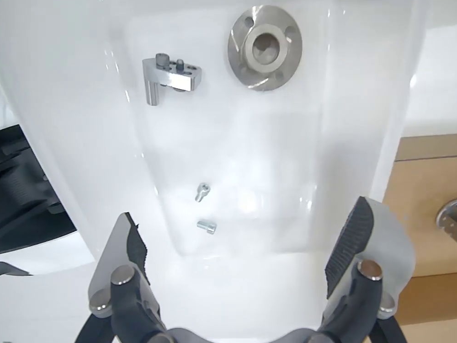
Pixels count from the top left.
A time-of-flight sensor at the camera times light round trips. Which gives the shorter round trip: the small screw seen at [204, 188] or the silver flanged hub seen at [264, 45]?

The silver flanged hub

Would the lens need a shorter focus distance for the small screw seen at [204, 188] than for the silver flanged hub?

No

